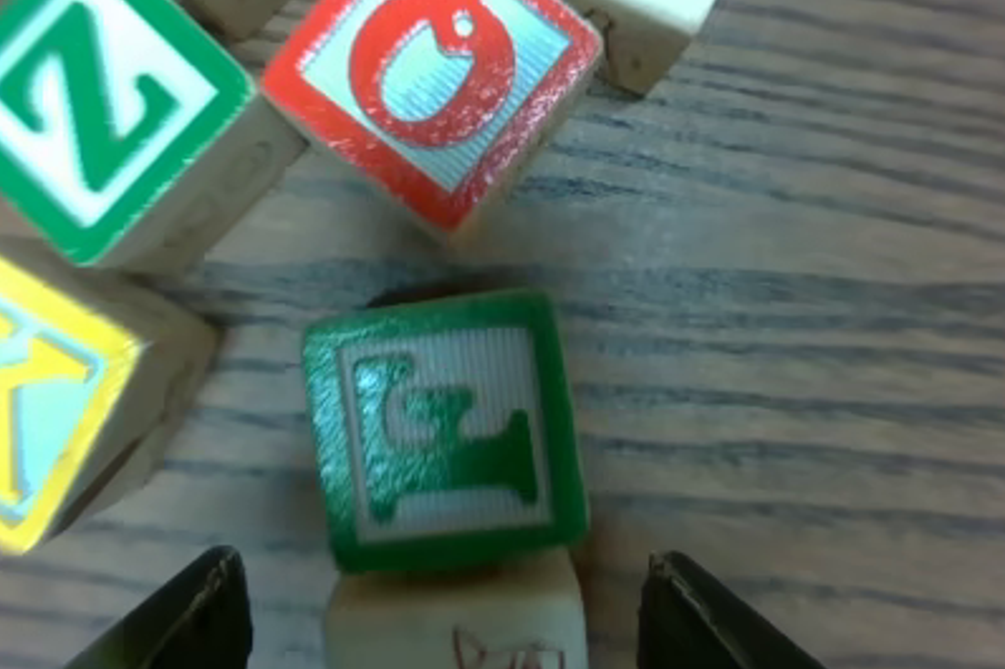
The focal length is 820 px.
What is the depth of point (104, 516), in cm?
12.5
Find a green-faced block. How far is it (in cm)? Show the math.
Pixel: (438, 390)
Edge pixels: (423, 305), (465, 564)
Apparent span = sqrt((465 - 423)^2 + (564 - 305)^2) = 262 px
Physical span: about 3.0 cm
Distance = focal length * physical span / apparent span = 820 * 3.0 / 262 = 9.4 cm
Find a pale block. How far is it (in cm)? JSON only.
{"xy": [455, 652], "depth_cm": 8.9}
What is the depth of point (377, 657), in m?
0.090
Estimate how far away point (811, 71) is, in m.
0.122
